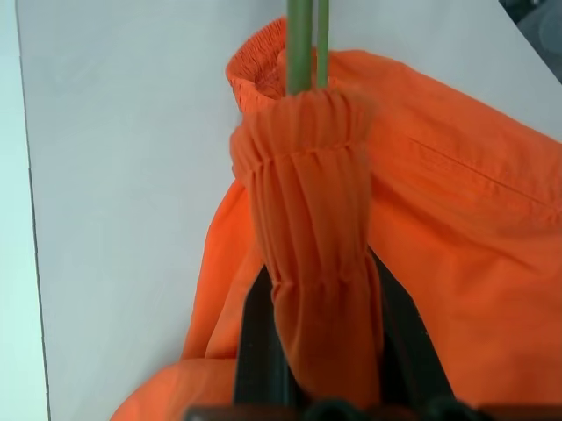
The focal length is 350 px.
the surface at (x=46, y=108) range from camera = 30.5 centimetres
range to the elastic waistband @ (x=307, y=220) = 5.9 centimetres
more distant of the surface at (x=523, y=125) / the surface at (x=137, y=224) = the surface at (x=137, y=224)
the surface at (x=558, y=354) camera depth = 15.6 centimetres
